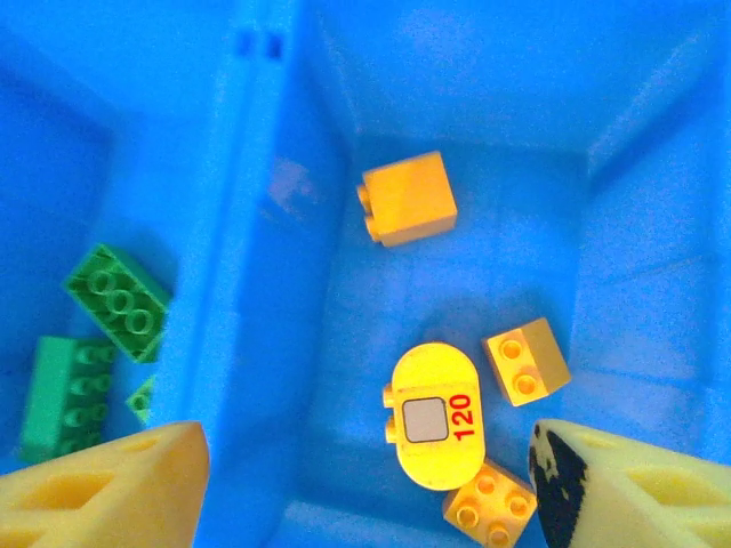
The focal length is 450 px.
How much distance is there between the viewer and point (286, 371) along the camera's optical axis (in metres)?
0.19

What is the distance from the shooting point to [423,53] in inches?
6.87

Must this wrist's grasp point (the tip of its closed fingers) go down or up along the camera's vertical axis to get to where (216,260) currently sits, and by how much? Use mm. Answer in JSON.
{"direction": "up", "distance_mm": 40}

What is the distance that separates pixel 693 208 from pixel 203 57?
0.20 m

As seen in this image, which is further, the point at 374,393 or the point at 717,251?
the point at 374,393

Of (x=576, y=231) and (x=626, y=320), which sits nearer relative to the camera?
(x=626, y=320)

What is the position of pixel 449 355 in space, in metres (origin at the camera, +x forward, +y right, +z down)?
(0.199, 0.040, 0.035)

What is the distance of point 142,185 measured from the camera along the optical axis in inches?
10.63

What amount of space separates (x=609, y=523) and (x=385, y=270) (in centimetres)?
18.3

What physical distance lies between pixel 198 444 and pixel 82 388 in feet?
0.60

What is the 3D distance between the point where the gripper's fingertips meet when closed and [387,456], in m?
0.15

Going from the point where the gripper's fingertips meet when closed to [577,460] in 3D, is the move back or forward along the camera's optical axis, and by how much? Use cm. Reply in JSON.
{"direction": "back", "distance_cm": 1.9}

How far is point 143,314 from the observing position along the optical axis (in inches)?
9.44

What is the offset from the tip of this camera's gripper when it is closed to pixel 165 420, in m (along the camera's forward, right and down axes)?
(0.042, -0.061, 0.009)

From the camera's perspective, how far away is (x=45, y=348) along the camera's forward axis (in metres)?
0.23

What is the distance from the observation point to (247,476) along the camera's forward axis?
0.534 feet

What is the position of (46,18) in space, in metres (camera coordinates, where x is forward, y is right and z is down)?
(0.192, -0.135, -0.111)

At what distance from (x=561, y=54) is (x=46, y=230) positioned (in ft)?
0.86

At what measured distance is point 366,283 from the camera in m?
0.24

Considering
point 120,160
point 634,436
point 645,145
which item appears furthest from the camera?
point 120,160

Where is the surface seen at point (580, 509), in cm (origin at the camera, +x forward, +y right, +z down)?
(7.3, 3.6, 3.9)

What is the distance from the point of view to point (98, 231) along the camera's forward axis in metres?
0.27

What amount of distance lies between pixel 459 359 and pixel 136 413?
16.5cm

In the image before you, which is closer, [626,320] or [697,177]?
[697,177]

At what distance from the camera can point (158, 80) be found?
0.23 metres

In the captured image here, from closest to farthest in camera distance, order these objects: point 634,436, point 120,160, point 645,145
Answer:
point 634,436 < point 645,145 < point 120,160

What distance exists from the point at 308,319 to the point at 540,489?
0.14 meters
